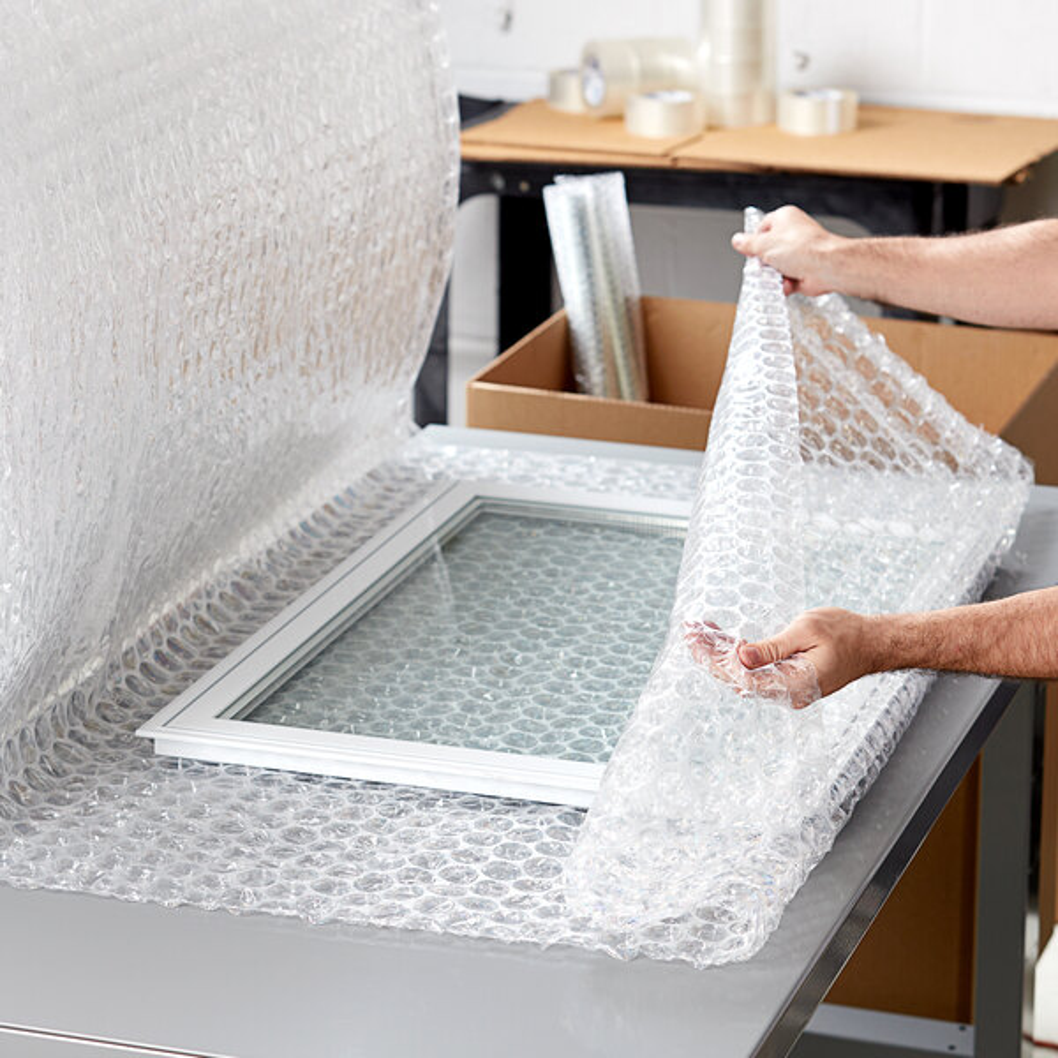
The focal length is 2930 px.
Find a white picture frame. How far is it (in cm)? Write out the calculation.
Location: (334, 614)
Edge pixels: (159, 752), (688, 508)
Size in the image = sqrt((688 - 159)^2 + (752 - 508)^2) = 583 px
Physical size: about 53.2 cm
Depth = focal length * physical size / size in the image = 2930 * 53.2 / 583 = 267.4 cm
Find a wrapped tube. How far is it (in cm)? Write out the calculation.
Location: (598, 284)
Edge pixels: (581, 177), (618, 397)
Size in the image = sqrt((618 - 581)^2 + (397 - 177)^2) = 223 px
Physical size: about 30.0 cm
Depth = focal length * physical size / size in the image = 2930 * 30.0 / 223 = 394.2 cm
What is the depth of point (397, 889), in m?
2.415
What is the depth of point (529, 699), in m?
2.684
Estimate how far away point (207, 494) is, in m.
2.812
